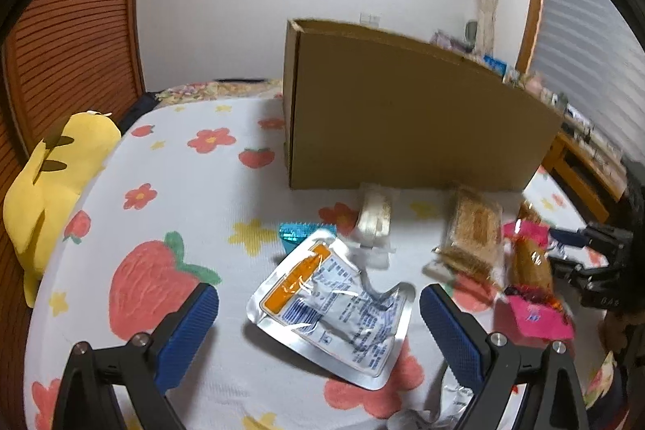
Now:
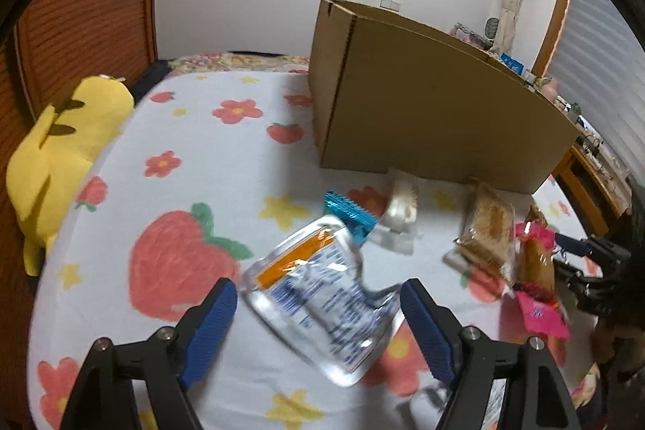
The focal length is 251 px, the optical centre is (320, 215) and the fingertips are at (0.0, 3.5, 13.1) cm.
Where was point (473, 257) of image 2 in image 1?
[456, 265]
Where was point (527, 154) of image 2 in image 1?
[509, 150]
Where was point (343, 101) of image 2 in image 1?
[301, 121]
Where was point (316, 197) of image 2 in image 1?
[284, 219]
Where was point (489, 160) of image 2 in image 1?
[467, 161]
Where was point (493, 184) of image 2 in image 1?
[477, 186]
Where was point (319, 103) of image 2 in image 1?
[287, 125]
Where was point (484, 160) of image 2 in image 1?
[462, 162]
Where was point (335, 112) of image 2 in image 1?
[294, 132]
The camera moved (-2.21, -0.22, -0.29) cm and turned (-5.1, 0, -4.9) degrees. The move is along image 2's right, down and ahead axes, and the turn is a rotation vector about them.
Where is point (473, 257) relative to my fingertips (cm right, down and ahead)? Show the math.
Match in image 1: (456, 265)
Lens distortion: too large to triangulate
Depth ≈ 16.0 cm
Right of the camera ≈ 11.4 cm
Down from the camera ≈ 3.2 cm
Offset = (right, down, depth) − fingertips = (11.4, 3.2, 16.0) − (0.0, 3.5, 13.1) = (11.4, -0.3, 2.9) cm
If I closed now, would that point be between the fingertips? no
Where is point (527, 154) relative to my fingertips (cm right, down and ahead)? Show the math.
Match in image 1: (509, 150)
Lens distortion: too large to triangulate
Depth ≈ 19.3 cm
Right of the camera ≈ 22.1 cm
Down from the camera ≈ -6.4 cm
Offset = (right, down, depth) − fingertips = (22.1, -6.4, 19.3) − (0.0, 3.5, 13.1) = (22.1, -9.9, 6.2) cm
If I closed now, would that point be between the fingertips? no
